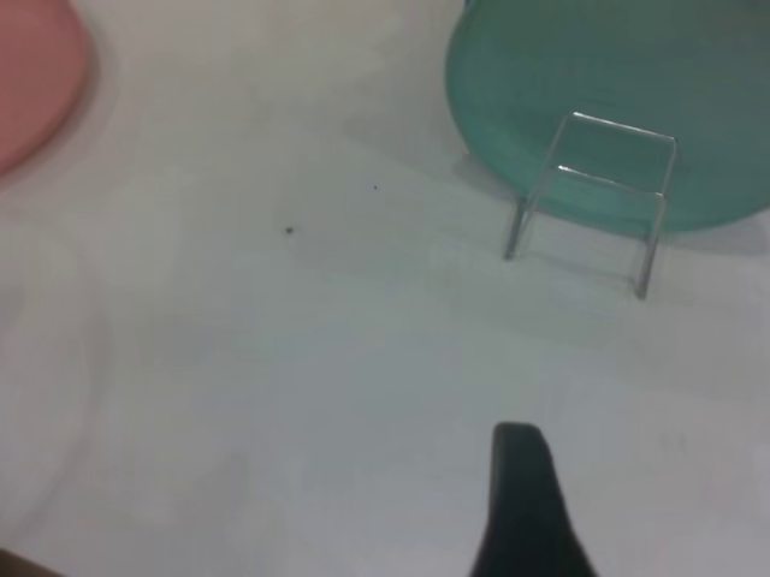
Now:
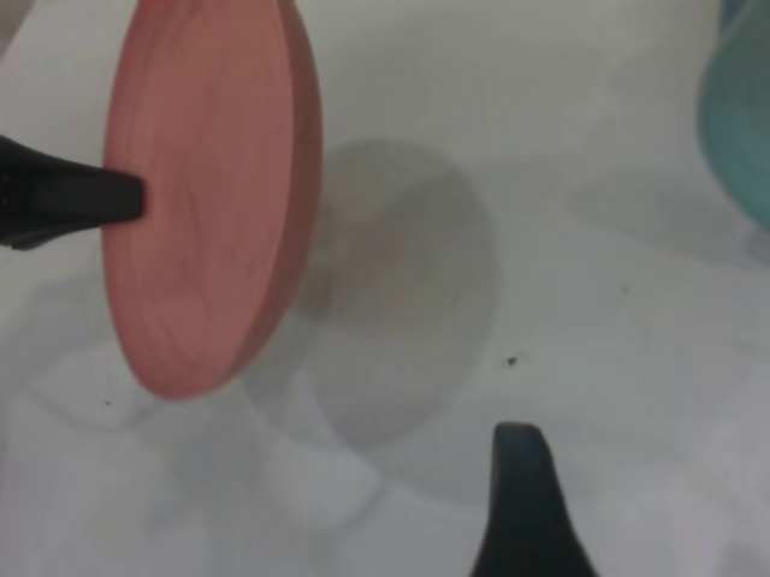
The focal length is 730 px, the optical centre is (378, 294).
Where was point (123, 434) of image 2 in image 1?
out of view
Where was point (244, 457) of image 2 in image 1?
[39, 295]
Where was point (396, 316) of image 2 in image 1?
[195, 191]
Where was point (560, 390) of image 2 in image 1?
[326, 251]
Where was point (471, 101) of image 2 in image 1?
[267, 36]
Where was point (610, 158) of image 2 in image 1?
[372, 98]
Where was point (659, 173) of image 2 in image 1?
[405, 114]
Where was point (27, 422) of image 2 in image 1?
out of view
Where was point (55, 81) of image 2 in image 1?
out of view
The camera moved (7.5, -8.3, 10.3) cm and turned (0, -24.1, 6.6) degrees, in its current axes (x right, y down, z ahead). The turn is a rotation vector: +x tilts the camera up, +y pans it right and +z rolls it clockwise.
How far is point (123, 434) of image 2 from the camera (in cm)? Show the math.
In image 1: out of view, so can't triangulate
Estimated depth ≈ 49.8 cm
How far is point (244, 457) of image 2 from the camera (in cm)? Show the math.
In image 1: (39, 295)
Lens distortion: small
Without the rotation = (39, 295) rotated by (0, 24.1, -6.6) degrees = (369, 313)
Parallax in y = 313 - 457 = -144 px
Pixels from centre = 313 - 294 = 19 px
Depth = (focal length * move down - pixels from centre * move ahead) / parallax = (730 * (-8.3) - 19 * 10.3) / (-144) = (-6059 - 195.7) / (-144) = -6254.7 / (-144) = 43.4 cm
